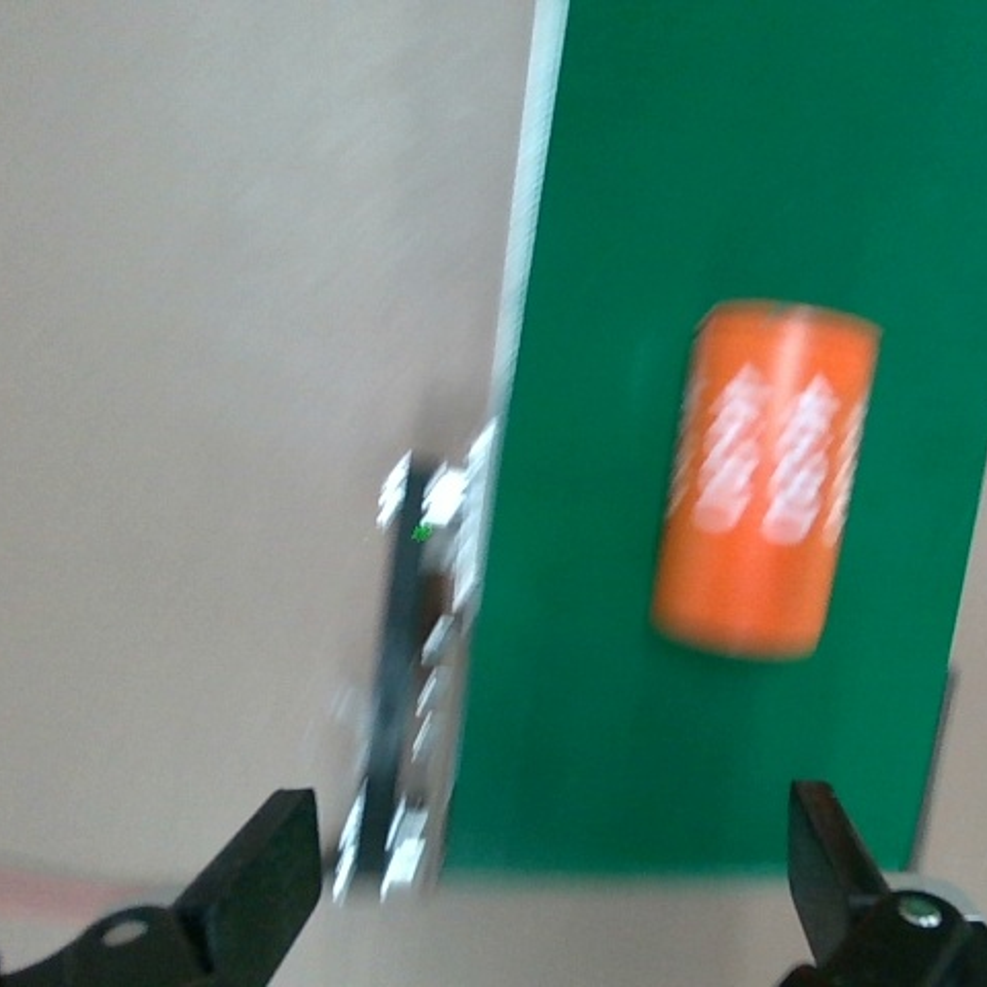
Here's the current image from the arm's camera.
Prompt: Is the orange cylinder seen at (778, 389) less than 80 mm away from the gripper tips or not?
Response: No.

